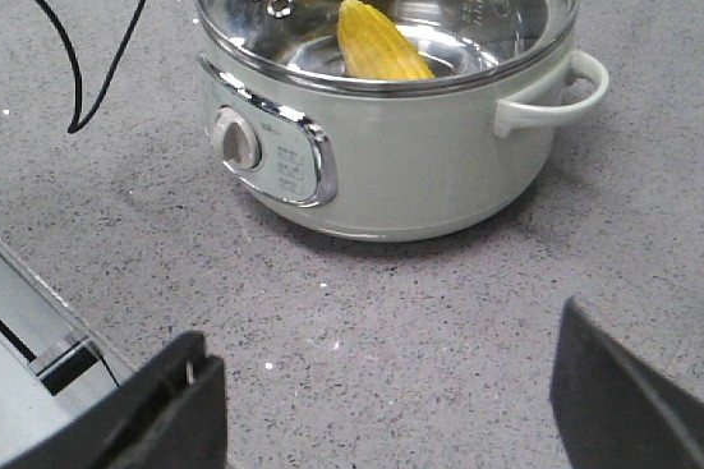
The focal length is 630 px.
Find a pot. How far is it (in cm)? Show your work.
Location: (372, 160)
Edge pixels: (202, 81), (604, 69)
Size in the image = √((604 - 202)² + (81 - 69)²) = 402 px
True size ≈ 23.4 cm
Distance from the camera = focal length × true size / size in the image = 630 × 23.4 / 402 = 36.7 cm
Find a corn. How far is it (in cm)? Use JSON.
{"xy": [378, 51], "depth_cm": 42.4}
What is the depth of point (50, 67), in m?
0.575
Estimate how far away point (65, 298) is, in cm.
39.7
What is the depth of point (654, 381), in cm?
8.9
